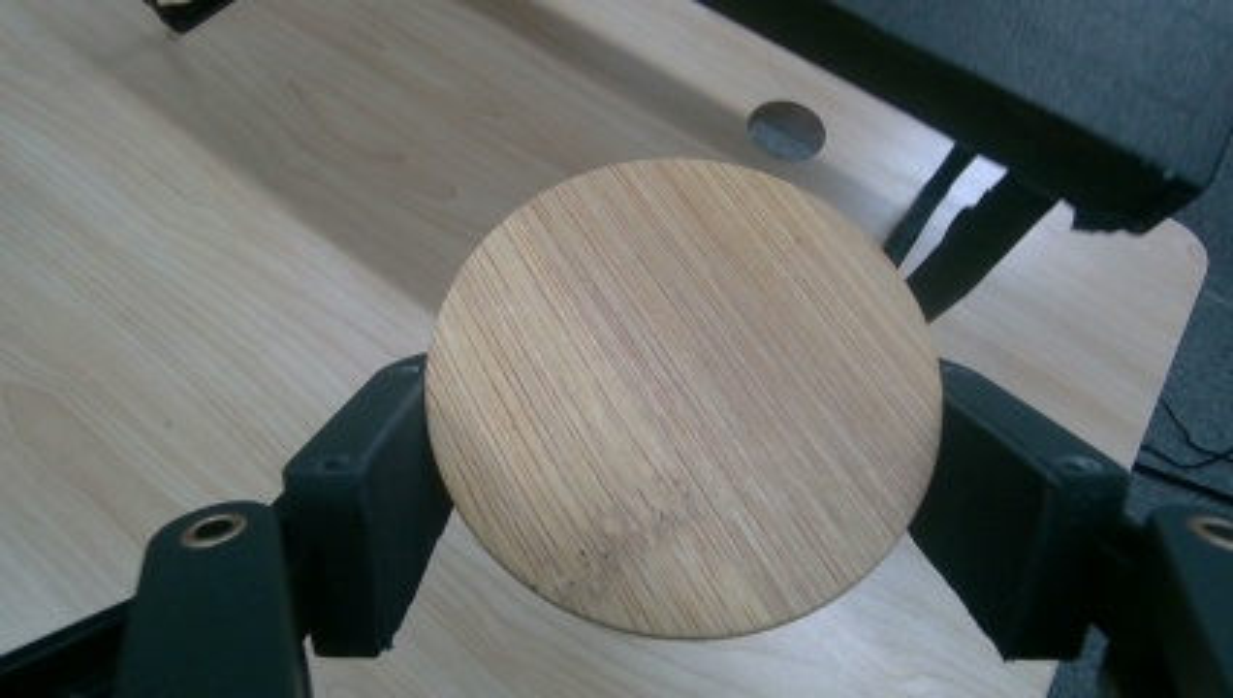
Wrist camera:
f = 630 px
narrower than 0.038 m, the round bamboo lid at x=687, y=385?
No.
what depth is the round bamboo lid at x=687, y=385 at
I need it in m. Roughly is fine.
0.08 m.
